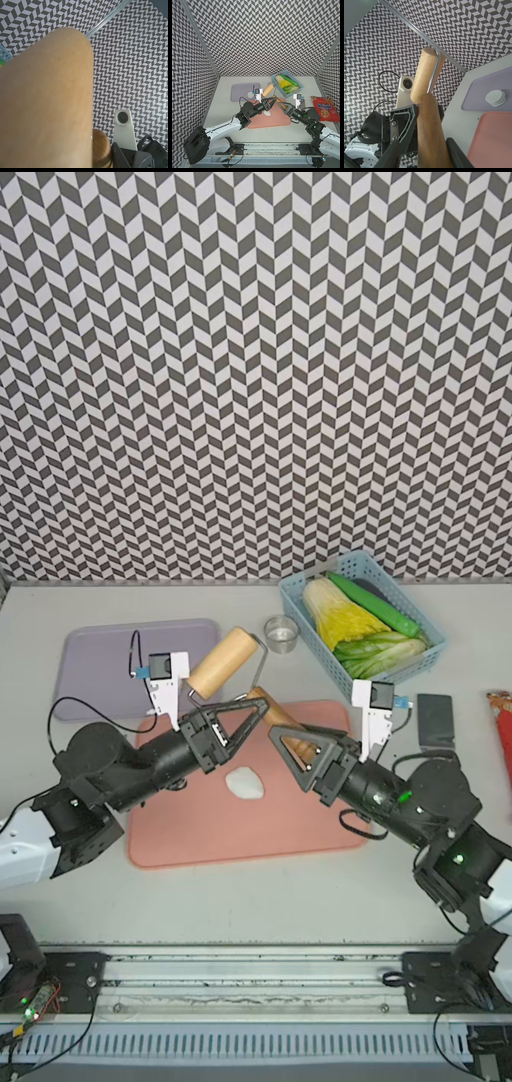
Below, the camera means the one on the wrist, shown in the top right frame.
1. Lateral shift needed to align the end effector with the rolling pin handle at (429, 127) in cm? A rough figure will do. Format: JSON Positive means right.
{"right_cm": 1}
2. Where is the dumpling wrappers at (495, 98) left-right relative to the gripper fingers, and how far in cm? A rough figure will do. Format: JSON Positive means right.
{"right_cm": 32}
